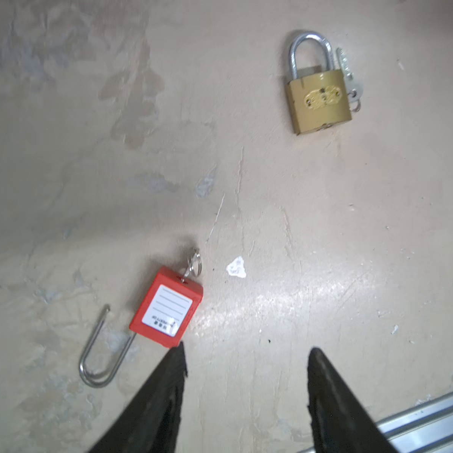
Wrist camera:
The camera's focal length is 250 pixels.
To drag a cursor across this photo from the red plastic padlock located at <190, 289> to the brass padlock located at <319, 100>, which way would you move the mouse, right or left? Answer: right
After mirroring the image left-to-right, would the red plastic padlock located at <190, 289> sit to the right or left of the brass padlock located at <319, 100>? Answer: right
